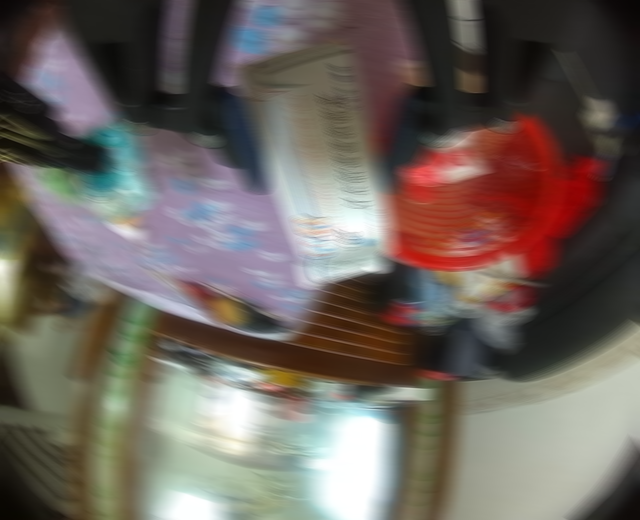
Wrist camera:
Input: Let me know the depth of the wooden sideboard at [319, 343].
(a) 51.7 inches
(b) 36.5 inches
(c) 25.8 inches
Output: (b)
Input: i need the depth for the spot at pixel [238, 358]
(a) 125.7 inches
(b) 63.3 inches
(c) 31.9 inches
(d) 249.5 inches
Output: (c)
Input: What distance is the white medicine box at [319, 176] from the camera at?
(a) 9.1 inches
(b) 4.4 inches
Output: (b)
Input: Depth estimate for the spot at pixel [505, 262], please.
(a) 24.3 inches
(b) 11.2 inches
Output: (a)
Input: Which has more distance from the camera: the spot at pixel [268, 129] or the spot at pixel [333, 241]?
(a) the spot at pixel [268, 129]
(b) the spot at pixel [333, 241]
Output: (b)
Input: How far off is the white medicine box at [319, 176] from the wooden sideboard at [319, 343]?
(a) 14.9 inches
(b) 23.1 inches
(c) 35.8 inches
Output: (c)
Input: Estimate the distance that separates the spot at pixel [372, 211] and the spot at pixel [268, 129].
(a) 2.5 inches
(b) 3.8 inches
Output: (a)
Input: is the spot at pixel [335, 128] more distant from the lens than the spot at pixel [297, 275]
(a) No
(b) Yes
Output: (a)
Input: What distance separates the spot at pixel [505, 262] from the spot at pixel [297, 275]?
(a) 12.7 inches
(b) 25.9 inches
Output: (b)
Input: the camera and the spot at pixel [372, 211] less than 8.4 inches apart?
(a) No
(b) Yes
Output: (b)
